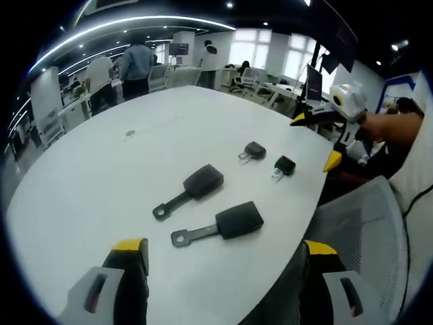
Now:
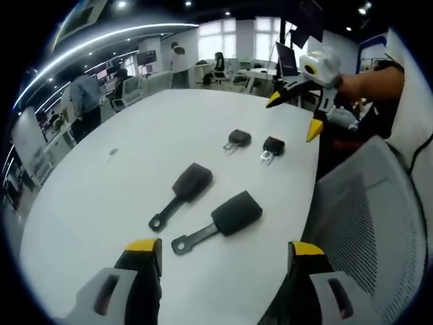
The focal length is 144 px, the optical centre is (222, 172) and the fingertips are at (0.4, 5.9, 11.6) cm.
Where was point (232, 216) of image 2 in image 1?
[235, 222]
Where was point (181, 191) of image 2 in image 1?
[191, 187]
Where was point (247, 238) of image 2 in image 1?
[244, 245]
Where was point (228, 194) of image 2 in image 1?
[235, 201]
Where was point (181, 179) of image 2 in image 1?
[194, 177]
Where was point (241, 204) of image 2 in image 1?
[245, 212]
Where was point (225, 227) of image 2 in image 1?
[226, 230]
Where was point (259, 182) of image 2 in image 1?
[266, 196]
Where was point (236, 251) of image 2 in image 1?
[232, 255]
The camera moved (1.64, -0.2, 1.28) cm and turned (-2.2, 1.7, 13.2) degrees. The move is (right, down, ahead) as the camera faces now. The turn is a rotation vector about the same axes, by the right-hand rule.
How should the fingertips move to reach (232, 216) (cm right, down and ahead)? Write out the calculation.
Same point in image 1: (235, 222)
Lens distortion: small
Without the rotation = (235, 222) rotated by (2.2, -1.7, -13.2) degrees = (241, 212)
Disparity in x = 241 - 232 = 9 px, too small to triangulate
Depth: about 21.2 cm
Right of the camera: about 1.6 cm
Down from the camera: about 6.7 cm
From the fingertips = (right, down, depth) - fingertips = (1.6, 6.7, 21.2) - (0.4, 5.9, 11.6) = (1.2, 0.8, 9.6) cm
Would closing now pinch that exact spot? no
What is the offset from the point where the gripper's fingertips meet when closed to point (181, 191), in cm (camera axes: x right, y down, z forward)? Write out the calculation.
Same point in image 1: (191, 187)
Lens distortion: too large to triangulate
Depth: about 25.0 cm
Right of the camera: about -7.3 cm
Down from the camera: about 3.3 cm
From the fingertips = (right, down, depth) - fingertips = (-7.3, 3.3, 25.0) - (0.4, 5.9, 11.6) = (-7.7, -2.6, 13.4) cm
Would closing now pinch that exact spot? no
